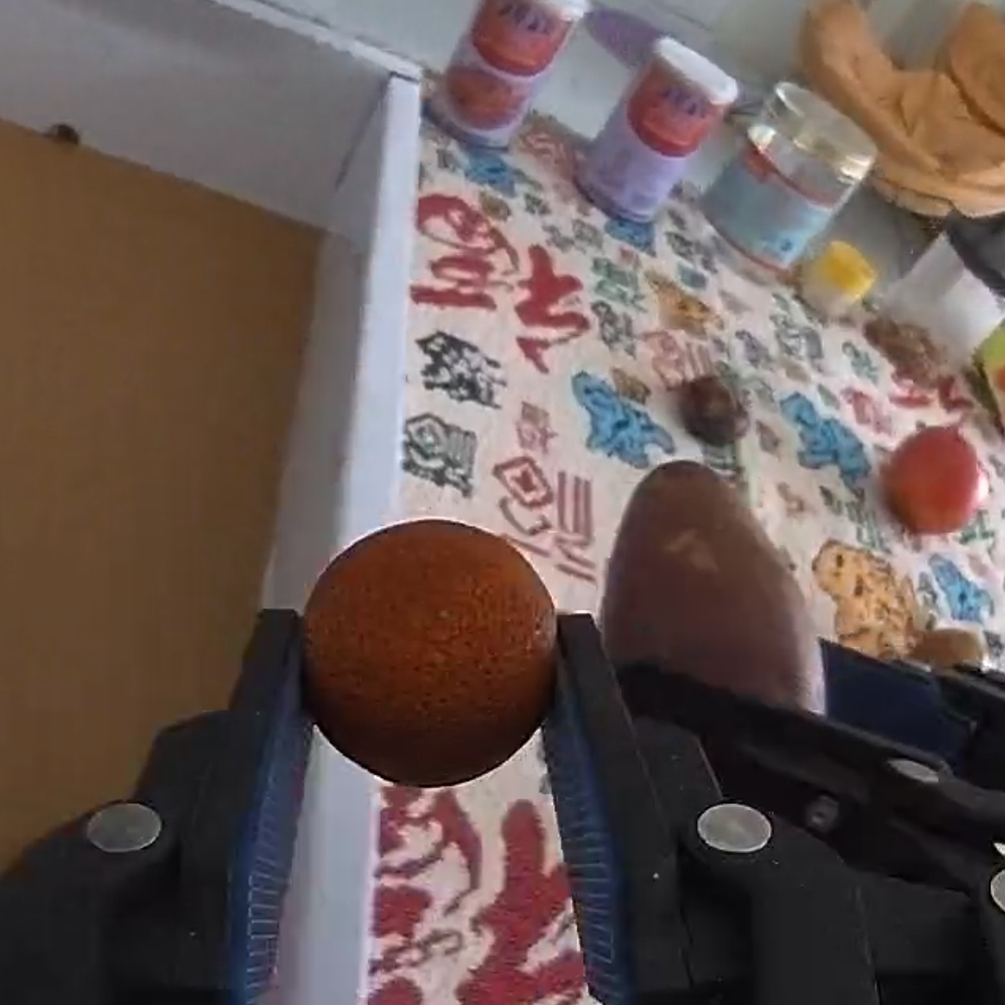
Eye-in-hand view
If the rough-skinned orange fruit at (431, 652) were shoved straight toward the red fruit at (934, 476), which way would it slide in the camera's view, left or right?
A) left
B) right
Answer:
B
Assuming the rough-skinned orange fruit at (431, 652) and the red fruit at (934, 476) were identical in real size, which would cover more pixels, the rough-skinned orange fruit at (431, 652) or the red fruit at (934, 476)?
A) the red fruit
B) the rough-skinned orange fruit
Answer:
B
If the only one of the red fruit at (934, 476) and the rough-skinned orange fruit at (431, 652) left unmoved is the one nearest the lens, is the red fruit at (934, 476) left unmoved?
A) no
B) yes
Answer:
A
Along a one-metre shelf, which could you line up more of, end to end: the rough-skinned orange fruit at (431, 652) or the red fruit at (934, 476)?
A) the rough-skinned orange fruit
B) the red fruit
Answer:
A
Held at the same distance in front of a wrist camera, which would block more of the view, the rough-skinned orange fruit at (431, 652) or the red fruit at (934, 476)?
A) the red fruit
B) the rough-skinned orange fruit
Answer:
A
